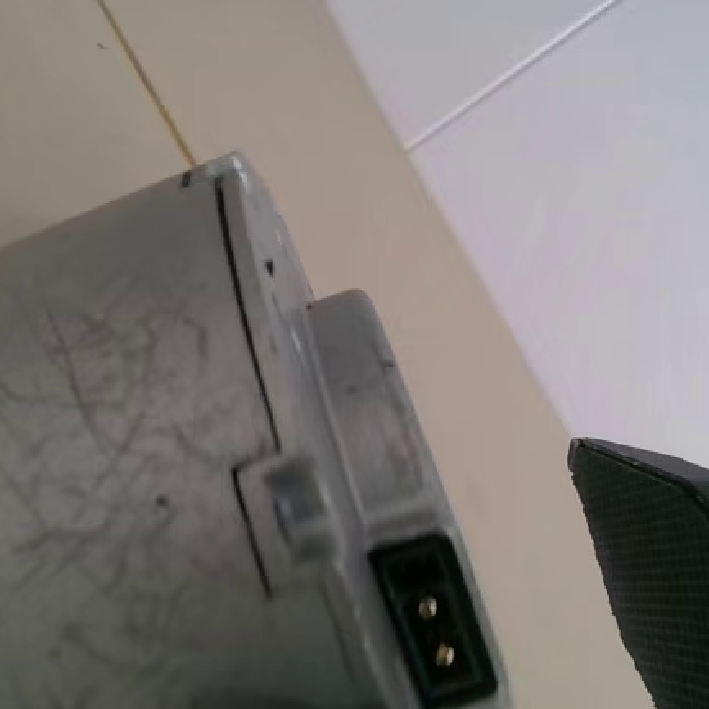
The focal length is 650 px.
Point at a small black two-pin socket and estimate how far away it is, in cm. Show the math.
Location: (434, 626)
Endpoints: (407, 542), (465, 704)
Size in the image = sqrt((465 - 407)^2 + (704 - 542)^2) = 172 px
True size ≈ 1.6 cm
Distance from the camera = focal length * true size / size in the image = 650 * 1.6 / 172 = 6.0 cm
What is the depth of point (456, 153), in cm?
53.0
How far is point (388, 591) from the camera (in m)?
0.06
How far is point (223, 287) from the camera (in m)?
0.06
